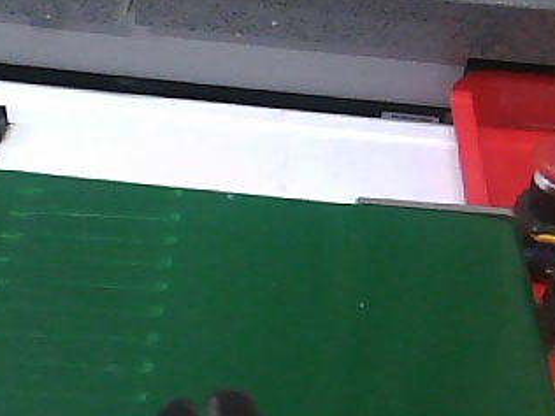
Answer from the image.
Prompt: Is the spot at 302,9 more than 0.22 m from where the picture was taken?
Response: Yes

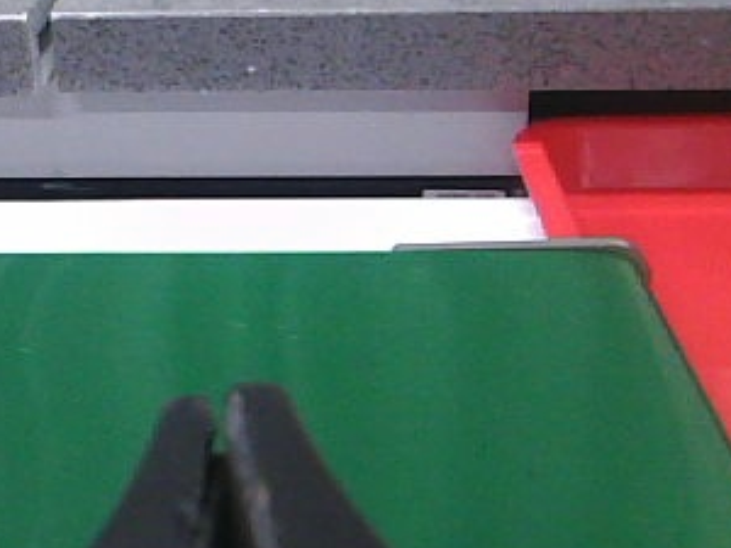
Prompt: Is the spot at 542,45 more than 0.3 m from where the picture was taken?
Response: Yes

